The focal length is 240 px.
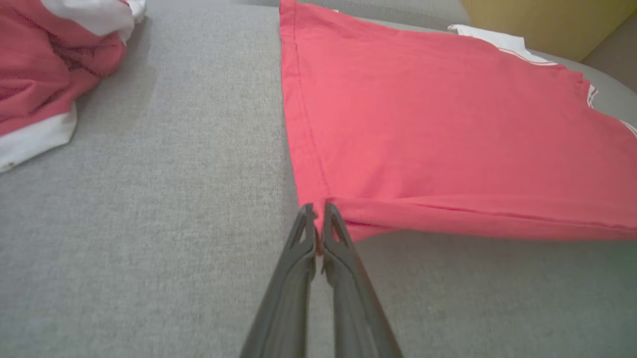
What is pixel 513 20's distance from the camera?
537 millimetres

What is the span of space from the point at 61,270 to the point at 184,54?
199 millimetres

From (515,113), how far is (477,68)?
7.4cm

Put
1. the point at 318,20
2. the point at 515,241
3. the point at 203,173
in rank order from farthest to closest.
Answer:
the point at 318,20
the point at 515,241
the point at 203,173

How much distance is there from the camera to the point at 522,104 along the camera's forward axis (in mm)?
264

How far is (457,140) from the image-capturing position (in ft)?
0.692

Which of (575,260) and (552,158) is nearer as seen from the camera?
(575,260)

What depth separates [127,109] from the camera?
179mm

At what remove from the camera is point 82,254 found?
12.8 centimetres

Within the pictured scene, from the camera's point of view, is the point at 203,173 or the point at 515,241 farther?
the point at 515,241

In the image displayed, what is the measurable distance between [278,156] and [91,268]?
127mm

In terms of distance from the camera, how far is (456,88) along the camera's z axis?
0.254 metres

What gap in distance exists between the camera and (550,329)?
164mm

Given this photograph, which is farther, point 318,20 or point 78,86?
point 318,20

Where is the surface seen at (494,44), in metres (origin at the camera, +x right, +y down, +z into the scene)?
(0.256, -0.212, 0.341)

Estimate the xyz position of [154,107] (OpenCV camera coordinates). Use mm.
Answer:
(-127, -64, 184)

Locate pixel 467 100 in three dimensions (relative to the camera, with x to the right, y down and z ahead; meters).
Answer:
(0.154, -0.093, 0.247)

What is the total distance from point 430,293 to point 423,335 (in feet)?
0.085

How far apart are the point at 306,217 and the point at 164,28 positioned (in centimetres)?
28.4

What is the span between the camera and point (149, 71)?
0.205m

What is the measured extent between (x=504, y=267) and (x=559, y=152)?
0.484 feet

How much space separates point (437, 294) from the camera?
0.157 m

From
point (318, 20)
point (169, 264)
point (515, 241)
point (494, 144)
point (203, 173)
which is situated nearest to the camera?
point (169, 264)
